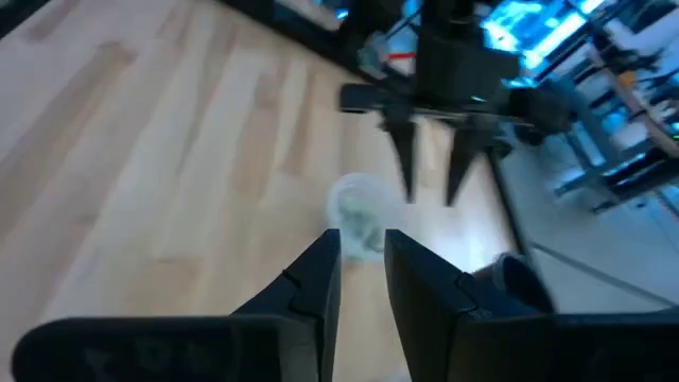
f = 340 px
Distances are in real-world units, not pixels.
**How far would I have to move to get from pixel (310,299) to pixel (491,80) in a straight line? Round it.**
approximately 10 inches

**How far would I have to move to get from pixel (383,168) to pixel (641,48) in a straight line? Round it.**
approximately 160 inches

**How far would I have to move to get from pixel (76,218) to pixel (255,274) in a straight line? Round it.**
approximately 6 inches

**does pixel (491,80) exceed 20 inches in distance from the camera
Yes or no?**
no

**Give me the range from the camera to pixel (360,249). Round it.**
approximately 13 inches

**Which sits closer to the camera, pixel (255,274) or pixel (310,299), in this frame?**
pixel (310,299)

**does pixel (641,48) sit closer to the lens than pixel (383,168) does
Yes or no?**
no

